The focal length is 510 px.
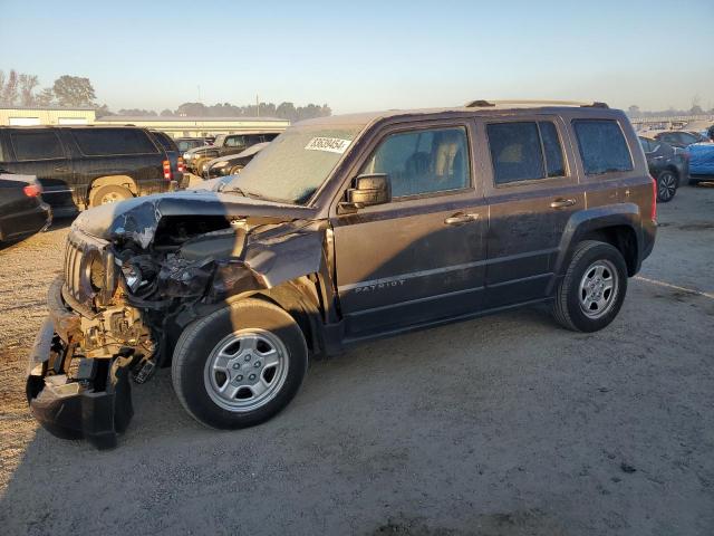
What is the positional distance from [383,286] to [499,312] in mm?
1209

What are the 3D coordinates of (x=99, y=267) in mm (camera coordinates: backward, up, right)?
(-3449, 4, -1734)

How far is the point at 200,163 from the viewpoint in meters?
20.0

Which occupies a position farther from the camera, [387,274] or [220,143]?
[220,143]

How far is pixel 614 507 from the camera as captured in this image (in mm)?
2578

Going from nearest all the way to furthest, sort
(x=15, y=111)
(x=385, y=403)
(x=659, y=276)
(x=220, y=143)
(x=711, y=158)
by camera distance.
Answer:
(x=385, y=403), (x=659, y=276), (x=711, y=158), (x=220, y=143), (x=15, y=111)

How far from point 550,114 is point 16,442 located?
4659mm

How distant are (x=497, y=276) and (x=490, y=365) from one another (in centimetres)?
74

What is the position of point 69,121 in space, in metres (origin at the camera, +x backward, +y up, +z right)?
(-52.62, 15.09, -29.55)

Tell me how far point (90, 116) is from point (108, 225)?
59.3 meters

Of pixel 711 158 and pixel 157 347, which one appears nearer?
pixel 157 347

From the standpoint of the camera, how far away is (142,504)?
269cm

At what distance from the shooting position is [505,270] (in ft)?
13.7

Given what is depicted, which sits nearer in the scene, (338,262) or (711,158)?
(338,262)

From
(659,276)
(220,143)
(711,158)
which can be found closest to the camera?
(659,276)

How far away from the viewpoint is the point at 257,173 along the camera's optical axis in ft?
14.2

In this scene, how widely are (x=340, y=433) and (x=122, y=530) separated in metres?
1.33

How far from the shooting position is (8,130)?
9.88 meters

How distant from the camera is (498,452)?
120 inches

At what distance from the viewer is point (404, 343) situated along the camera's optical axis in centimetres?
467

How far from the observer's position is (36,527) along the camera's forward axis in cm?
255

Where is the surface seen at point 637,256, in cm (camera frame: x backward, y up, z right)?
(-492, 11, 270)

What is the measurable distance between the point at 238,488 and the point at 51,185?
9262 millimetres
